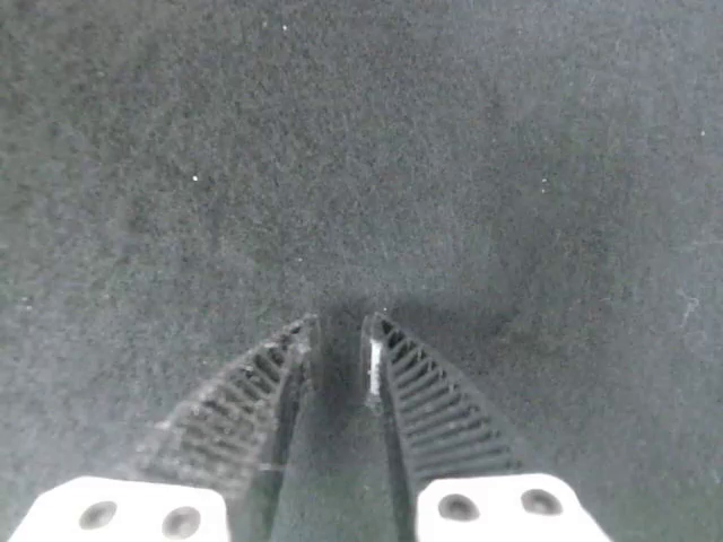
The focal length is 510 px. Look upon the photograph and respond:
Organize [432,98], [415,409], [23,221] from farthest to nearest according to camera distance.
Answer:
[432,98]
[23,221]
[415,409]

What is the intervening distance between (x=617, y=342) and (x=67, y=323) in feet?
0.51

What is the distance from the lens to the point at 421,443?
87 mm

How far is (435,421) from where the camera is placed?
9.2 centimetres

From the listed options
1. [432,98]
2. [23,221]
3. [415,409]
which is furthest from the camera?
[432,98]

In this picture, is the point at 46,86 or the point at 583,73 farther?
the point at 583,73

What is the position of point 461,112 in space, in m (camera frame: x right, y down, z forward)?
(0.031, -0.044, 0.153)

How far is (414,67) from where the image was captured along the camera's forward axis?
15.0 centimetres

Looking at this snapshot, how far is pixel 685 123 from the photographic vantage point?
0.553ft

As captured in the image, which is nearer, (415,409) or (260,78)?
(415,409)

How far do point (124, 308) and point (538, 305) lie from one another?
4.57 inches

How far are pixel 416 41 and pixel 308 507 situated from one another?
134 mm

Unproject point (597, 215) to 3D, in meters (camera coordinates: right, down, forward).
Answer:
(0.075, -0.015, 0.161)

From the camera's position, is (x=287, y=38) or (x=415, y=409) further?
(x=287, y=38)

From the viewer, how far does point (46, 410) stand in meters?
0.13

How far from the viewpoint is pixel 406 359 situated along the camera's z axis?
10.9 cm

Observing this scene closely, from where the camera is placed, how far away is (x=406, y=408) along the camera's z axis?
0.314 feet

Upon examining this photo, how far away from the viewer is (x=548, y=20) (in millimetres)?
160

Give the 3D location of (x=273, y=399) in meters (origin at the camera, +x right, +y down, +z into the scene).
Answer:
(-0.015, 0.026, 0.097)

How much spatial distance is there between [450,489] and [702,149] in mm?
156

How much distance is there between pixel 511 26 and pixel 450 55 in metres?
0.02

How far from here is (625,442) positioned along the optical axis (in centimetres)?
15.9

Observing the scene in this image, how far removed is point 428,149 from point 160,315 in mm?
87
